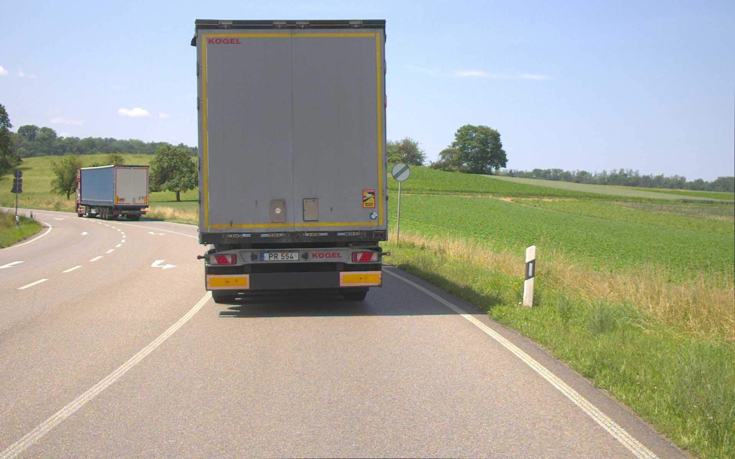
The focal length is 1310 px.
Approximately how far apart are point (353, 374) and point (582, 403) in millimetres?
2495

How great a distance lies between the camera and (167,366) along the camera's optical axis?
12543 mm

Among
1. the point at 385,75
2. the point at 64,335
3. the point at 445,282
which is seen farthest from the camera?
the point at 445,282

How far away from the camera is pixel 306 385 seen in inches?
440

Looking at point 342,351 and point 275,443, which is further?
point 342,351

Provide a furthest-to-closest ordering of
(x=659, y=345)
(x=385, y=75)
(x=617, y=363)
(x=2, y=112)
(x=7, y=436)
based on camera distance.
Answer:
(x=2, y=112) → (x=385, y=75) → (x=659, y=345) → (x=617, y=363) → (x=7, y=436)

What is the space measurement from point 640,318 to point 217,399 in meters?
6.96

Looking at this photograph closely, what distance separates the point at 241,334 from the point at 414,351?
265 centimetres

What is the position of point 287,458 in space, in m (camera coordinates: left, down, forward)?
(0.47, 1.40, 7.91)

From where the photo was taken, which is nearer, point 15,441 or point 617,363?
point 15,441

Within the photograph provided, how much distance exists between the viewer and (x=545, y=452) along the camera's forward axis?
8292 millimetres

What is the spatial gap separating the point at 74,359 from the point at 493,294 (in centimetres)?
953

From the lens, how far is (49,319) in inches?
691

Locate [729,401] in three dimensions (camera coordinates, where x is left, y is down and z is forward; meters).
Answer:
(-2.52, 1.22, 9.07)

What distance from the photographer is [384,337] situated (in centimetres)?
1508

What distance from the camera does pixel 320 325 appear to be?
54.7 ft

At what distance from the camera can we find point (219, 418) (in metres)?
9.53

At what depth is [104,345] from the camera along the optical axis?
1433cm

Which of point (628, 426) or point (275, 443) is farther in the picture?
point (628, 426)

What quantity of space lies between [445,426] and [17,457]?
2.99m

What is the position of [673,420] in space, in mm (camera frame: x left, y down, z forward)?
(-2184, 1375, 9277)

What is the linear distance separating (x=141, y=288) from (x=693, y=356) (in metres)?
13.8

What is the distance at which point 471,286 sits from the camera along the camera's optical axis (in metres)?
23.0
